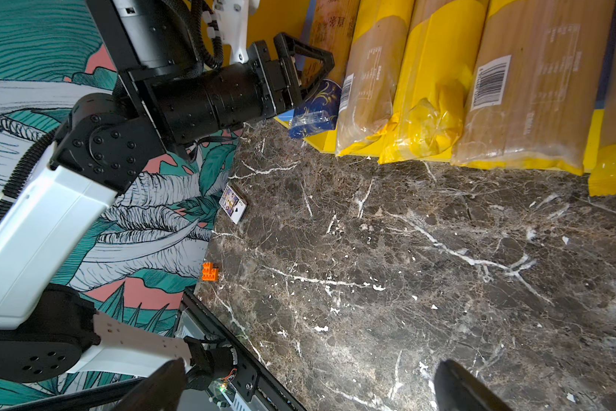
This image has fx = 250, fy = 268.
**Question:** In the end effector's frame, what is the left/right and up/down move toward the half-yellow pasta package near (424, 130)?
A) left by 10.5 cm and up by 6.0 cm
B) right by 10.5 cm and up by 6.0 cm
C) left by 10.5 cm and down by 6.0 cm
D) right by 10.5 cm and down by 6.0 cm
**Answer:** B

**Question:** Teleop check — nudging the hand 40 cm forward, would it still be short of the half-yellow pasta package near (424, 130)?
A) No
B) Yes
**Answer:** A

